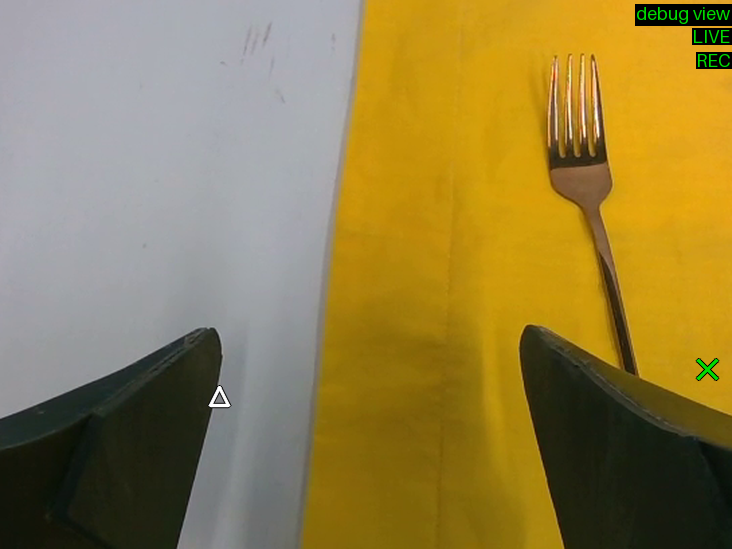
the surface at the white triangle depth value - 17.8 cm
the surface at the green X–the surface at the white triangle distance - 16.5 cm
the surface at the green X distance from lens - 17.6 cm
